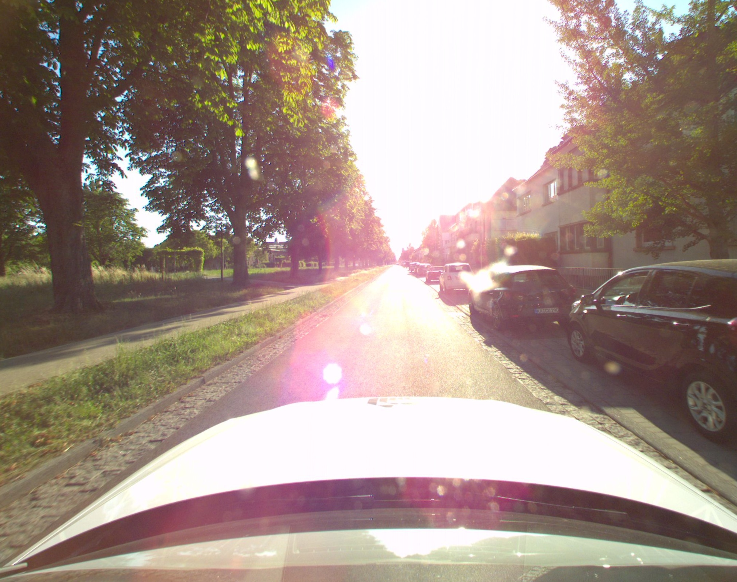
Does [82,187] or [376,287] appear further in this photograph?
[376,287]

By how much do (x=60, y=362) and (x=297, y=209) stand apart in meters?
25.0

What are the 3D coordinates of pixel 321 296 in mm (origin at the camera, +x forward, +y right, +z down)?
(16857, -2121, 206)

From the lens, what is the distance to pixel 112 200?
14.3m

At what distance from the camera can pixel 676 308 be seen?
3.18m

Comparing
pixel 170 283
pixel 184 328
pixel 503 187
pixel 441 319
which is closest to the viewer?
pixel 184 328

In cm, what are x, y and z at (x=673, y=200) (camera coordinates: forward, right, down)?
(797, 744, -216)

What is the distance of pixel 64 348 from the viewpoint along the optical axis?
697 centimetres

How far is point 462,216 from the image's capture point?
53.7m

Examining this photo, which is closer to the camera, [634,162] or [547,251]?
[634,162]

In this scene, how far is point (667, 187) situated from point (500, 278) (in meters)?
4.19

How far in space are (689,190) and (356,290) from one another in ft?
51.6

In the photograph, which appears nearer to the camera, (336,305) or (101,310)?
(101,310)

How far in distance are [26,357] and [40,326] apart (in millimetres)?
2436

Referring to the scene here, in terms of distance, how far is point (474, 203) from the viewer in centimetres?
4523

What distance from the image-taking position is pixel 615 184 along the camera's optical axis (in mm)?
8167

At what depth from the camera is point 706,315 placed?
282cm

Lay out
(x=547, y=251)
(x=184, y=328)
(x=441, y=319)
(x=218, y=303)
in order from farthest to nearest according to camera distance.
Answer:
1. (x=547, y=251)
2. (x=218, y=303)
3. (x=441, y=319)
4. (x=184, y=328)

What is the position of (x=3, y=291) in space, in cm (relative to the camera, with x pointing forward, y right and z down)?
(1645, -1563, -4)

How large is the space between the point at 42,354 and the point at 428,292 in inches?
593

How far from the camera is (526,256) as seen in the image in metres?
18.1

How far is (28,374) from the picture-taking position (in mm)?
5406

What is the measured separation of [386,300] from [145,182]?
504 inches
